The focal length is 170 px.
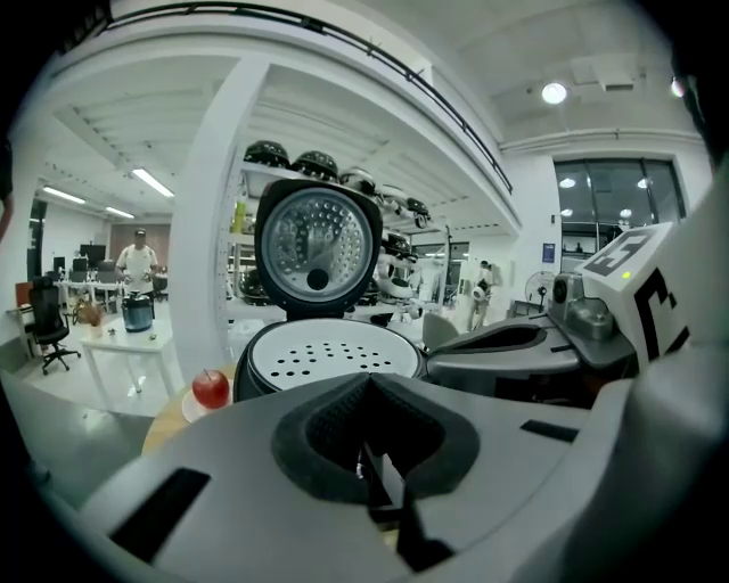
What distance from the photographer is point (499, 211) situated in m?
2.42

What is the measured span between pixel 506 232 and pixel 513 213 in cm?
89.0

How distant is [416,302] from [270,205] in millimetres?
1561

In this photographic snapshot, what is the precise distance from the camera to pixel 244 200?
79.1cm

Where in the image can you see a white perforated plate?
(330, 347)

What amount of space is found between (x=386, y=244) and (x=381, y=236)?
1.03 metres

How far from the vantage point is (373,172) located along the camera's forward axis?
2.23m

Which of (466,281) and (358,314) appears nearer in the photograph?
(358,314)

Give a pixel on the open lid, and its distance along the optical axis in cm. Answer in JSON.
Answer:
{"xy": [316, 246], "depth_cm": 34.0}

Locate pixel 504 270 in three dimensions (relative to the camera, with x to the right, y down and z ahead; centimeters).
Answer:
(338.3, -44.7, 358.7)

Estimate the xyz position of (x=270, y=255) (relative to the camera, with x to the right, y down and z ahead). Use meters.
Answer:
(-0.180, -0.062, 0.296)

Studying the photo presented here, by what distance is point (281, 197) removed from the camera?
0.889 ft

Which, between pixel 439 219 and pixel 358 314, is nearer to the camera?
pixel 358 314

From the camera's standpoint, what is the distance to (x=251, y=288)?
96.3 centimetres

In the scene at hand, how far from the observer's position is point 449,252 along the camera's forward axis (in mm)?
1777

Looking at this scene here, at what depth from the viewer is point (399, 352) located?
24.3 centimetres

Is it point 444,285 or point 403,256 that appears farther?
point 444,285

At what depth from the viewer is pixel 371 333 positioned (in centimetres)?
29.8

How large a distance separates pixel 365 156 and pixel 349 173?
1331 millimetres
